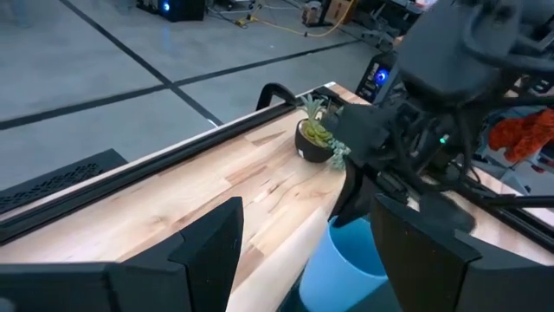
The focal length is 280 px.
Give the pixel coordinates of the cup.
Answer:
[346,261]

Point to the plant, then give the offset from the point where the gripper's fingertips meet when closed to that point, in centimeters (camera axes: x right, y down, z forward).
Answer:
[313,137], offset (5.8, -6.2, 45.5)

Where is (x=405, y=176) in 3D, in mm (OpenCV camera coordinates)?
(117, 17, 261)

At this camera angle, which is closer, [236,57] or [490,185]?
[490,185]

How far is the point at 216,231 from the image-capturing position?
0.245 ft

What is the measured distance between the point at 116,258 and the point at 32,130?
1670 millimetres

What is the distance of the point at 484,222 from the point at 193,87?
2.139 meters

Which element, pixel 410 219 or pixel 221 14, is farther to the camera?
pixel 221 14

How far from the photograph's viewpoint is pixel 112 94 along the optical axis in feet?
6.341

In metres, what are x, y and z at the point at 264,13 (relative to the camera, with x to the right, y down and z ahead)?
(-0.232, -2.183, 4.199)

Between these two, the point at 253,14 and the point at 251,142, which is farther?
the point at 253,14

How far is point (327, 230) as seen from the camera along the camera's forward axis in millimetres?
305

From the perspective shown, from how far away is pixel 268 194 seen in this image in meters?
0.508

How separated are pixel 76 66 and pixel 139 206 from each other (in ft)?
7.277

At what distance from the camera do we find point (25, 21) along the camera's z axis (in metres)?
2.308

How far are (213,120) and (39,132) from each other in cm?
98.6

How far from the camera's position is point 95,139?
5.233ft

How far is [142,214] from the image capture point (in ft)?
1.341

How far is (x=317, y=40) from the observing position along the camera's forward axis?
399.1cm
